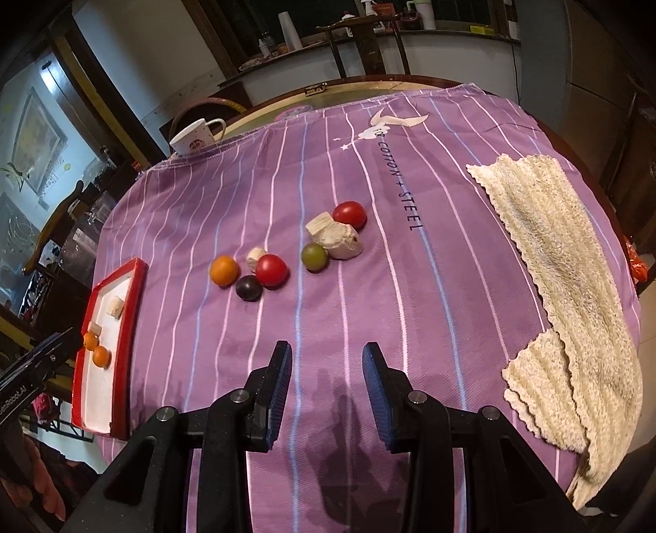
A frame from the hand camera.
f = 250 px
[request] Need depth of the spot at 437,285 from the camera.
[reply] 20.4 centimeters.
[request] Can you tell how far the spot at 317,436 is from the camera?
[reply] 16.8 centimeters.
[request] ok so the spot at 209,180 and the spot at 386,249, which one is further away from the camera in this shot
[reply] The spot at 209,180.
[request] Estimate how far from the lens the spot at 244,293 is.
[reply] 24.7 centimeters.
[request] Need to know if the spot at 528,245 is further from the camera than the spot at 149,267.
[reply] No.
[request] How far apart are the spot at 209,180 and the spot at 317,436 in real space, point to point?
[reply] 49.2 centimeters.
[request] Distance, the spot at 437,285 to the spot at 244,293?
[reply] 18.4 centimeters.
